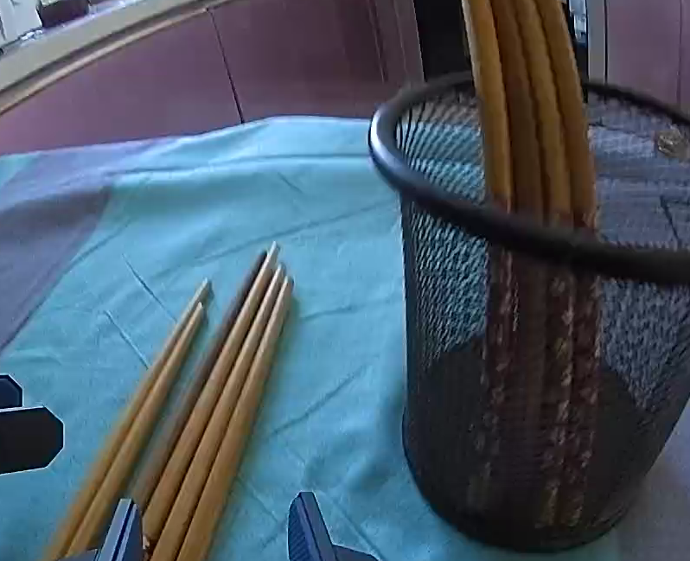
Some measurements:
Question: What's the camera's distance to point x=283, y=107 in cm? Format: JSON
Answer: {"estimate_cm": 136.8}

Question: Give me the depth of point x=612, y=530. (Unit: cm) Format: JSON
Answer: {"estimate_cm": 12.7}

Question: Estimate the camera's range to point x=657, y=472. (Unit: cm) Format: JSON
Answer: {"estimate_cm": 14.0}

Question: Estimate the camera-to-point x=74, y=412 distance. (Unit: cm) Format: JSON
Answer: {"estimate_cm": 17.5}

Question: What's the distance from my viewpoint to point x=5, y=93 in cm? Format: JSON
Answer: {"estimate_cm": 60.6}

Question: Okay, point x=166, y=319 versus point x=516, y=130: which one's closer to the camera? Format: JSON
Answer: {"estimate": "point x=516, y=130"}

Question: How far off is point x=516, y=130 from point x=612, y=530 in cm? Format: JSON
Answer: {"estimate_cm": 10.9}

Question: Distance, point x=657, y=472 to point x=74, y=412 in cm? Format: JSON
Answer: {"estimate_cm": 20.6}

